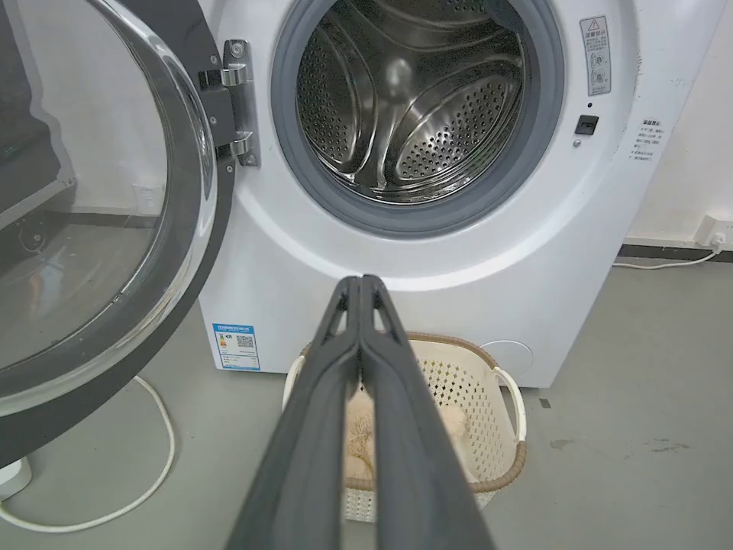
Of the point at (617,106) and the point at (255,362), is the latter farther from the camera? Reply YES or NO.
YES
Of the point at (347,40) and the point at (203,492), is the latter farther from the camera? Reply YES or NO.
NO
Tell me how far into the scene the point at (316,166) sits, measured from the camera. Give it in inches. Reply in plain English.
Measured from the camera, the point at (316,166) is 18.9 inches away.
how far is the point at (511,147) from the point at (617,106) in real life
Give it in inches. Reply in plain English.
The real-world distance between the point at (617,106) and the point at (511,147) is approximately 4.9 inches.
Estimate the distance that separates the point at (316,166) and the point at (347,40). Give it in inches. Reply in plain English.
Between the point at (316,166) and the point at (347,40), the distance is 13.2 inches.
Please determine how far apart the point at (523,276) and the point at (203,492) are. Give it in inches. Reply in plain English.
The vector from the point at (523,276) to the point at (203,492) has a length of 21.7 inches.
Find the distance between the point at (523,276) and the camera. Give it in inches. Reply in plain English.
Seen from the camera, the point at (523,276) lies at a depth of 20.9 inches.
